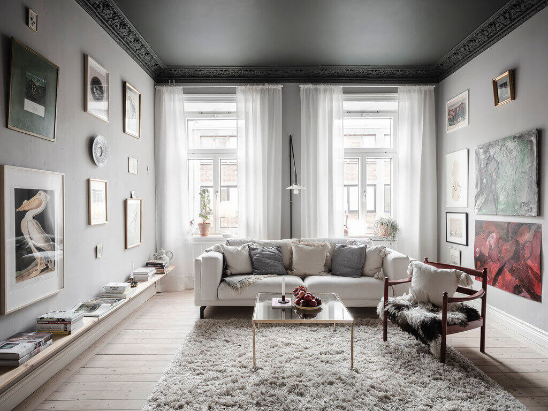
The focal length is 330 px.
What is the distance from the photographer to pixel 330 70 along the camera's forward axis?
4.82 metres

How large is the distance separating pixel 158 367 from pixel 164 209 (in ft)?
8.73

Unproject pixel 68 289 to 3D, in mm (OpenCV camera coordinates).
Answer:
(-1728, 710, 2773)

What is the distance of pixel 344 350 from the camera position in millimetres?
2777

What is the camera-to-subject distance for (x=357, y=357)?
2.66 meters

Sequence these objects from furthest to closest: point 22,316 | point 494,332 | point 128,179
1. point 128,179
2. point 494,332
3. point 22,316

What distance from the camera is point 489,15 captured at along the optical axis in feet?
11.2

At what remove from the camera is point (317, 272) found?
3.96 metres

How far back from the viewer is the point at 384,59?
451 cm

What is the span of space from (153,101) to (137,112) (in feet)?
2.34

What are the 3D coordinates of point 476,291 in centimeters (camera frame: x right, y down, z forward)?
(177, 76, 288)

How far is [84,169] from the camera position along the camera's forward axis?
305cm

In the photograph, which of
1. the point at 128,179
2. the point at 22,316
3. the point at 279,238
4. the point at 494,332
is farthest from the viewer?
the point at 279,238

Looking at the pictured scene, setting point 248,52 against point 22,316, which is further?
point 248,52

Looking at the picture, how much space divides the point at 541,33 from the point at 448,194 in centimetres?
210

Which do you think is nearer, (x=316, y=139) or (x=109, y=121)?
(x=109, y=121)

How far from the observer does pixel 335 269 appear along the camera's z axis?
3.92 metres

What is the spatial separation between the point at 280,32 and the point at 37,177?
2.88m

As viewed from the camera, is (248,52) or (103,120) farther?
(248,52)

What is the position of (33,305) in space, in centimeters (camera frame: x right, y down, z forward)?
(-173, 72, 237)

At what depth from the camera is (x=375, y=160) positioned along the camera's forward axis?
5.19 m

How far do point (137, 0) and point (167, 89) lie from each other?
1753mm

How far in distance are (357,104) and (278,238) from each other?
240cm
